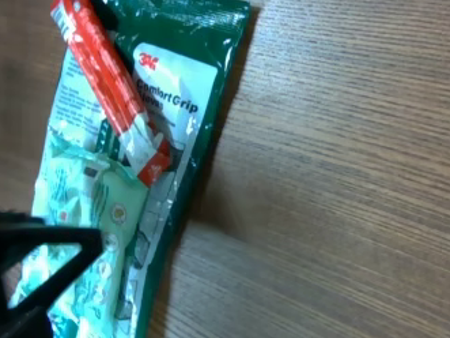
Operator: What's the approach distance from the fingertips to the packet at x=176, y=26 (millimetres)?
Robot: roughly 202 mm
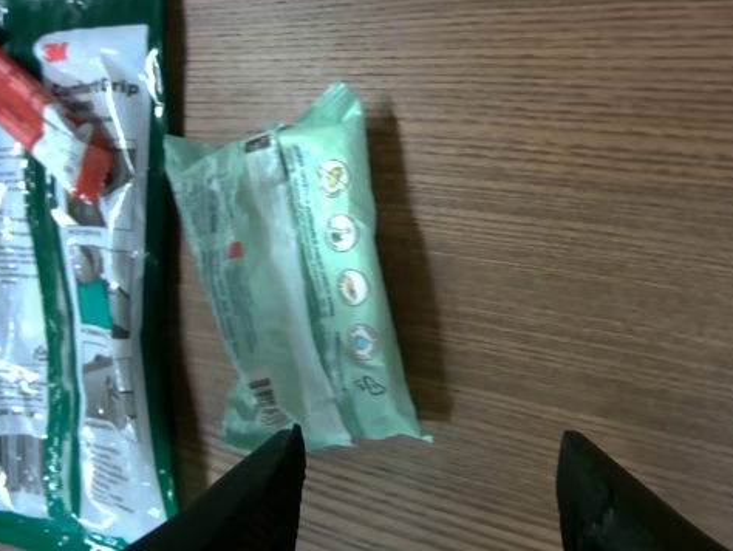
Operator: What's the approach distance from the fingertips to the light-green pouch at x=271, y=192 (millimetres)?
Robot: roughly 98 mm
